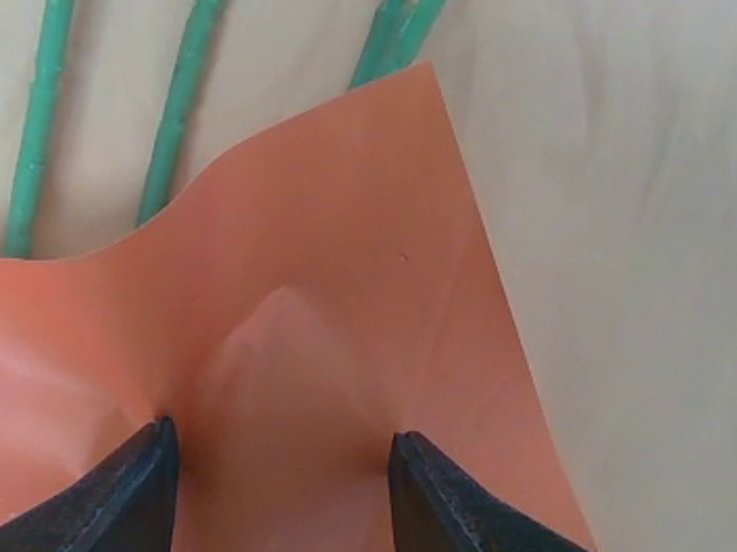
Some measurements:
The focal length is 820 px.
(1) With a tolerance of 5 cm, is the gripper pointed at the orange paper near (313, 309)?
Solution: Yes
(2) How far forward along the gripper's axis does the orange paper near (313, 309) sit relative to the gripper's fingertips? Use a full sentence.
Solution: Only counting the approach direction, the orange paper near (313, 309) is forward of the fingertip plane by 17 mm.
